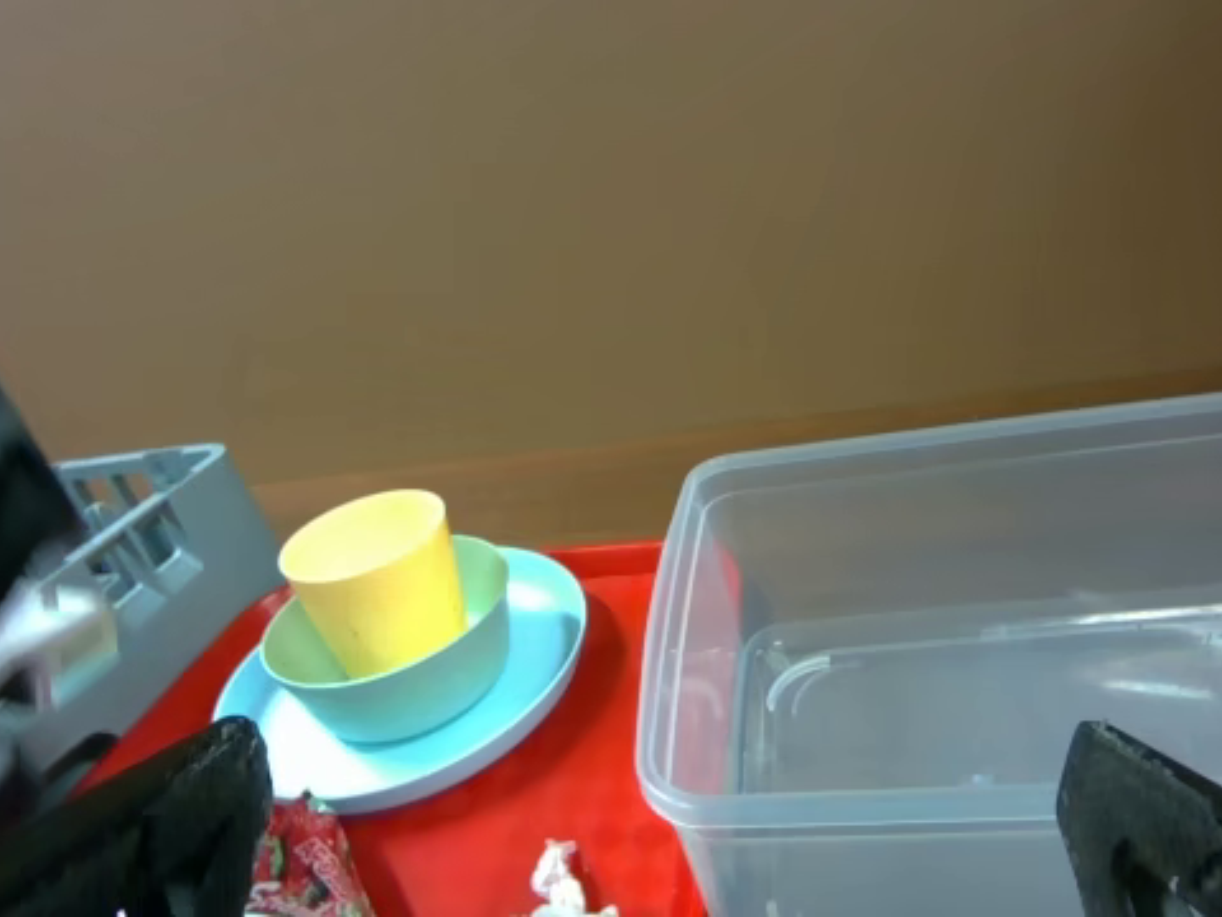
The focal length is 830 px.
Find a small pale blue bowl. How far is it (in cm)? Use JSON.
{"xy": [380, 709], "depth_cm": 35.1}
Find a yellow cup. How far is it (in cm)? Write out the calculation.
Location: (370, 564)
Edge pixels: (306, 611), (453, 553)
Apparent size = √((453 - 306)² + (611 - 553)²) = 158 px
Actual size ≈ 6.5 cm
Distance = focal length · actual size / apparent size = 830 · 6.5 / 158 = 34.1 cm
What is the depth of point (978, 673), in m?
0.345
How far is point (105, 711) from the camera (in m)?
0.393
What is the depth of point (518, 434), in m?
0.661
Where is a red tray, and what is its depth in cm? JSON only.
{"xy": [449, 852], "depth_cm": 31.6}
